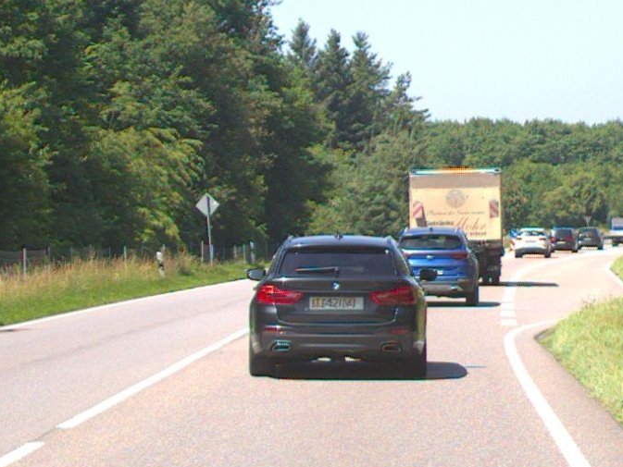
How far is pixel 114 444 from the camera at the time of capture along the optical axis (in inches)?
890

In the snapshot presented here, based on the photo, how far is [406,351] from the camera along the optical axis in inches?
1252

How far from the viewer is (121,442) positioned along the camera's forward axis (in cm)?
2269

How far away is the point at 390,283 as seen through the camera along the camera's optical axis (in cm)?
3173

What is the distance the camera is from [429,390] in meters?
29.8

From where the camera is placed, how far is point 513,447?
2245cm

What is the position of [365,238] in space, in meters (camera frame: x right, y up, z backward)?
(0.55, -0.05, -32.35)

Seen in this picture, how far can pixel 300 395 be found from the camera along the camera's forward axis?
96.4ft

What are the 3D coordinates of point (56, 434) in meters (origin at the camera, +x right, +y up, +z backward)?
(-1.90, -1.48, -23.68)

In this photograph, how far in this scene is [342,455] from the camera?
21457 millimetres

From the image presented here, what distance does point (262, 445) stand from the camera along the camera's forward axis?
892 inches
